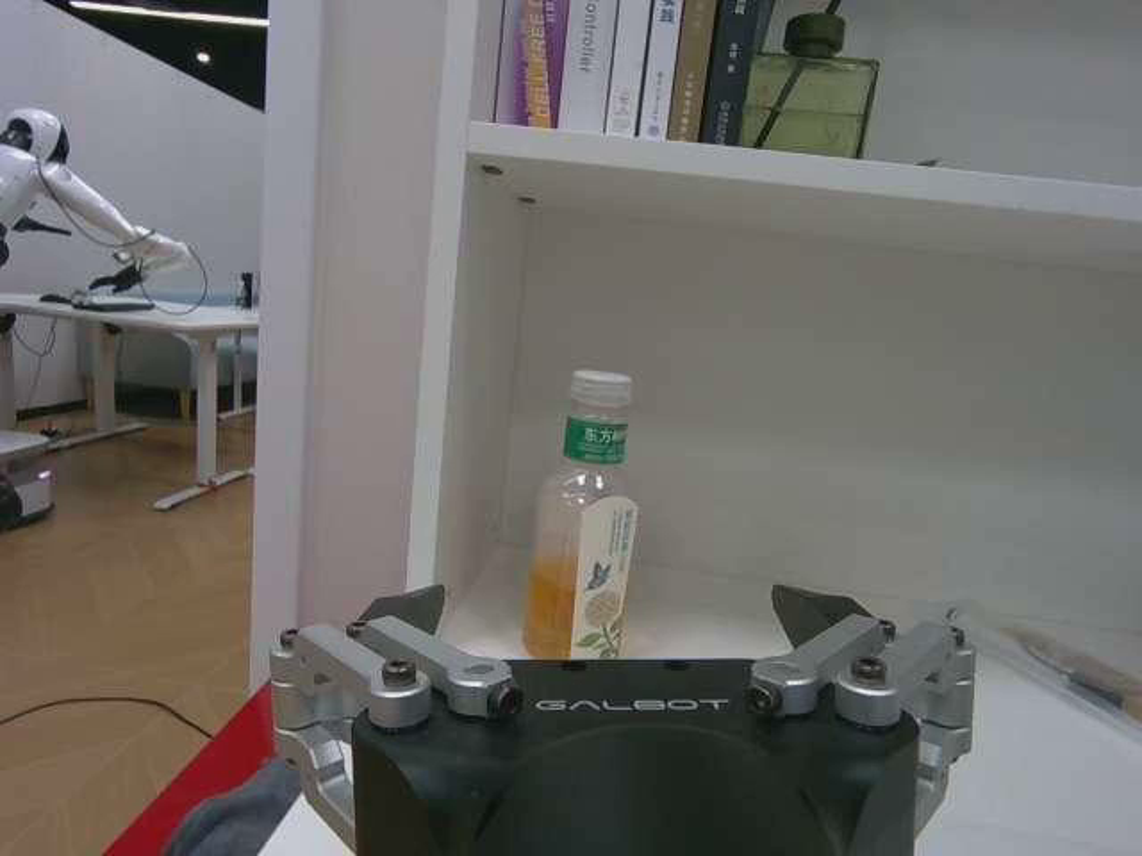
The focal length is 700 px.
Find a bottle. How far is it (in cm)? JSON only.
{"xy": [584, 509], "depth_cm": 45.0}
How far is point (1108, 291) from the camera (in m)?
0.605
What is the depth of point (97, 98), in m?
3.887
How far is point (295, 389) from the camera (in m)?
0.707
